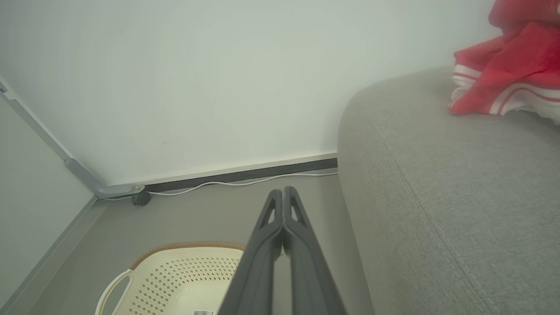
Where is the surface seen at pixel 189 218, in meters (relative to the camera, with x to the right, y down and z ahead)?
(-0.316, 0.156, 0.760)

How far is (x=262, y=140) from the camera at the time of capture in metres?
0.749

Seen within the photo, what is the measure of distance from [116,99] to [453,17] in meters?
0.939

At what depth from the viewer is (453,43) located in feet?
1.723

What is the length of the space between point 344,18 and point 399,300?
22.69 inches

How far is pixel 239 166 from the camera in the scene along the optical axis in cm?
82.4

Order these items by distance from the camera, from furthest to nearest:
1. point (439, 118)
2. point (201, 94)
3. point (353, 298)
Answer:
point (201, 94) → point (353, 298) → point (439, 118)

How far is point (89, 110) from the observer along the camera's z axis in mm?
680

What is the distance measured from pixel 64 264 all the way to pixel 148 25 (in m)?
0.828

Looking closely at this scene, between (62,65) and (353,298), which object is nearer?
(353,298)

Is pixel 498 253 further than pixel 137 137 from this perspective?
No

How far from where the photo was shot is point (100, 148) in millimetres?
784

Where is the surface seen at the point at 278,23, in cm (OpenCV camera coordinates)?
(0.0, -36.4, 51.5)

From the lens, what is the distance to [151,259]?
1.592ft

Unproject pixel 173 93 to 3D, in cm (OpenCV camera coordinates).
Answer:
(-31.6, -24.1, 64.1)

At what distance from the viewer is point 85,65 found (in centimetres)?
58.9

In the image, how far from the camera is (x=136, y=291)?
0.459 m

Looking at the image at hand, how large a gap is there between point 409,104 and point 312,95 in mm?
338

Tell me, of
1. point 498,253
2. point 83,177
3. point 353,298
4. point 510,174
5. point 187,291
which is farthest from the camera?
point 83,177

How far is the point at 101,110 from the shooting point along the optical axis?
0.681m

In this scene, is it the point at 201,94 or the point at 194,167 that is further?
the point at 194,167

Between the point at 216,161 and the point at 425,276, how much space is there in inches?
28.99

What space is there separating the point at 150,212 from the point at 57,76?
51.5 cm
